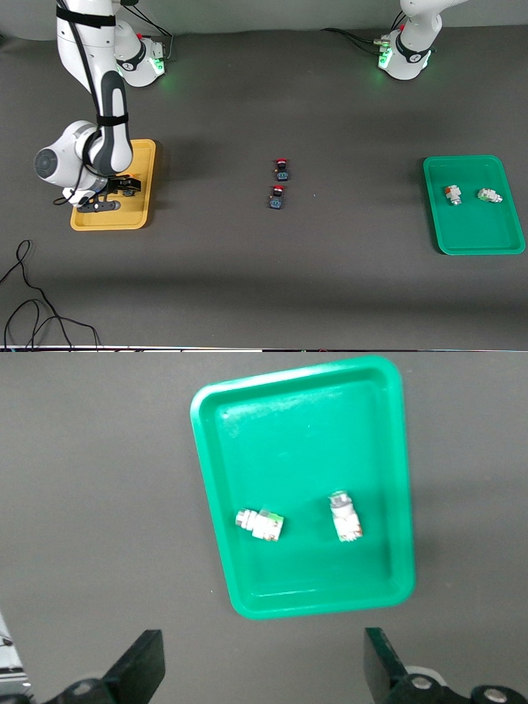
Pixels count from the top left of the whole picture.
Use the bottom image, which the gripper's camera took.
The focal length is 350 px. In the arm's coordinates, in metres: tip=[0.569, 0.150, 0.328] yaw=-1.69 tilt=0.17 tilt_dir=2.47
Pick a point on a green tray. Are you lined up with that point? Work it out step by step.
Green tray: pixel (213, 411)
Spot straight below the gripper: (301, 509)
Error right in the image: about -0.116 m
Error up in the image: about 0.137 m
Image right, in the arm's axes = (cos(yaw), sin(yaw)) = (cos(-1.69), sin(-1.69)) = (-0.119, -0.993)
Image up, in the arm's axes = (-sin(yaw), cos(yaw)) = (0.993, -0.119)
Move = error right * image right + error up * image up = -0.116 * (-0.119, -0.993) + 0.137 * (0.993, -0.119) = (0.150, 0.099) m
New position = tip + move = (0.569, 0.150) + (0.150, 0.099) = (0.719, 0.249) m
Distance to move = sqrt(0.150^2 + 0.099^2) = 0.180 m
Lined up (within 0.02 m)? 0.180 >= 0.02, so no
